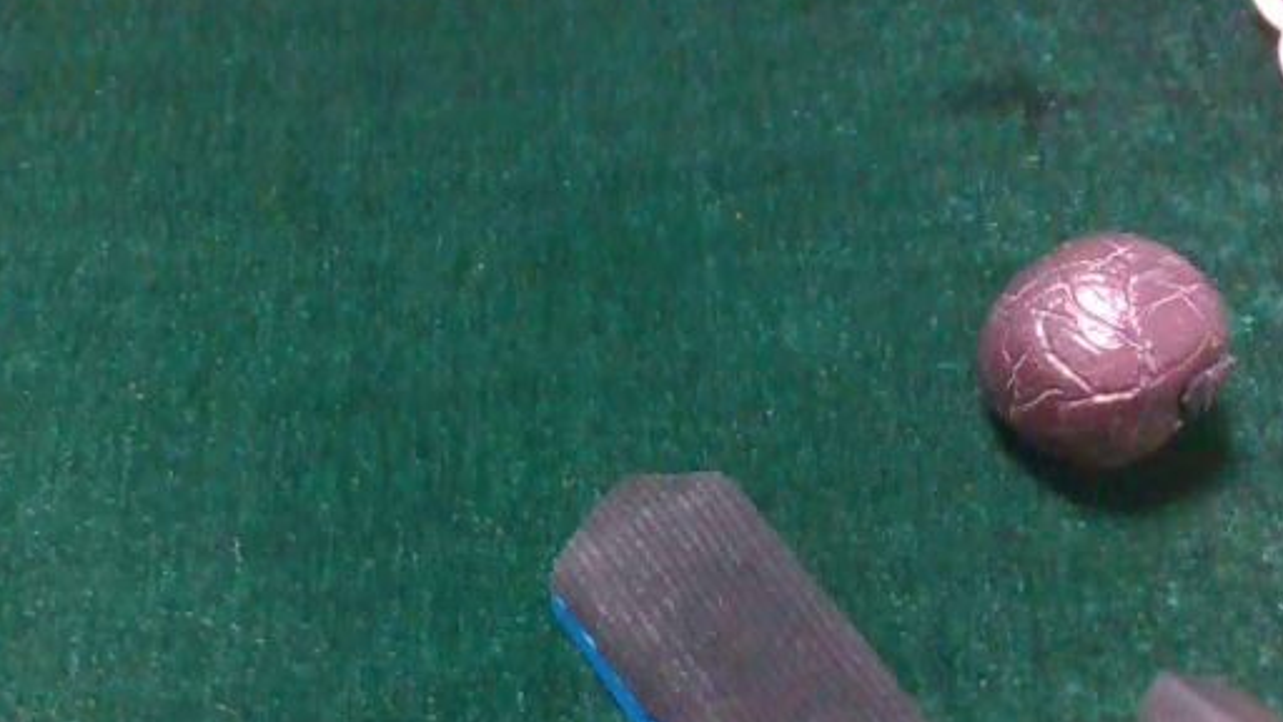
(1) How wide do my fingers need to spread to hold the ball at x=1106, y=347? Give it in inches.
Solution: 2.3 in
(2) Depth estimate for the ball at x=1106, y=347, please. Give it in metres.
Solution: 0.377 m
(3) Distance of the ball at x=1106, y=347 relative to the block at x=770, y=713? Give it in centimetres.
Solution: 12.7 cm
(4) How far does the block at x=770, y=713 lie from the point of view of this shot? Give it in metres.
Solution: 0.342 m
